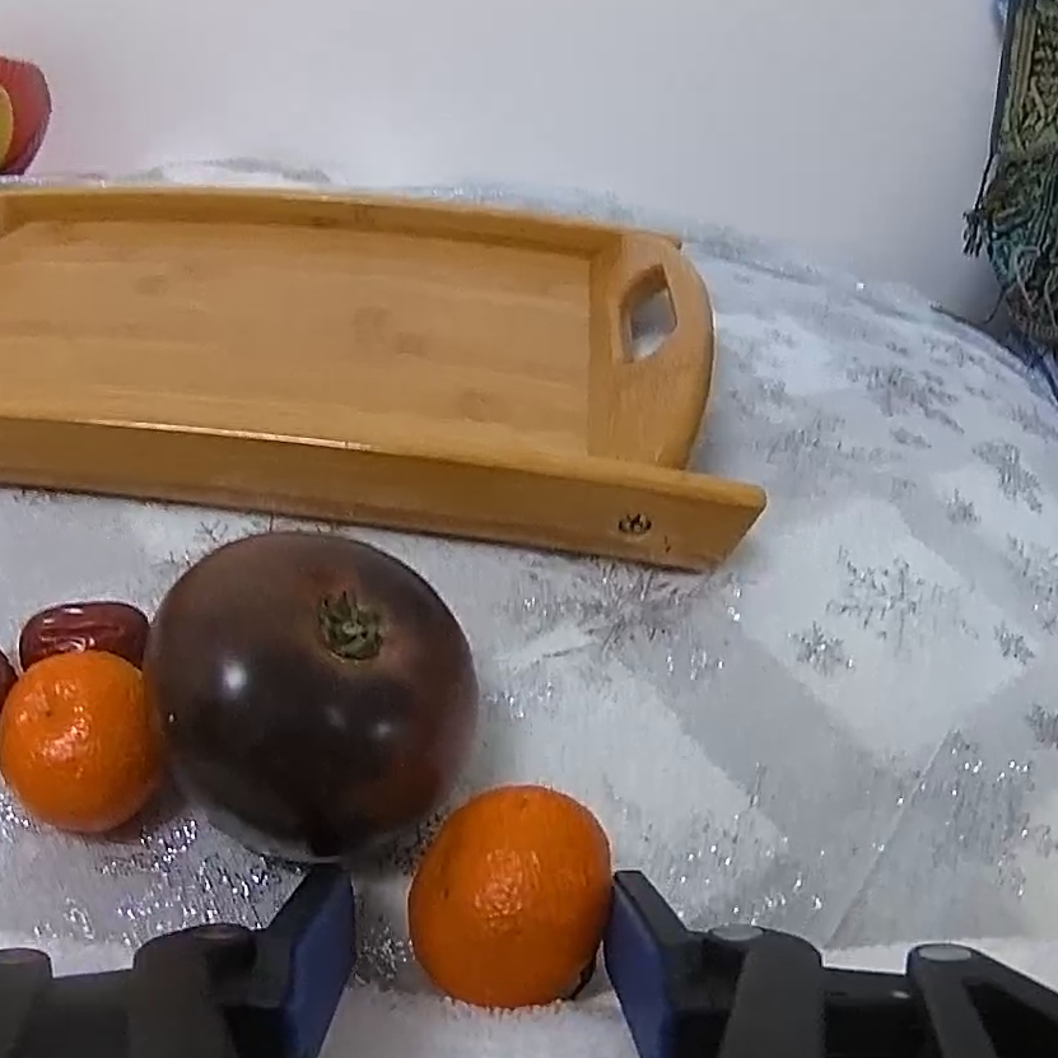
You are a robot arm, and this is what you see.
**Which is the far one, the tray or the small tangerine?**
the tray

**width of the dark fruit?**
about 6.3 centimetres

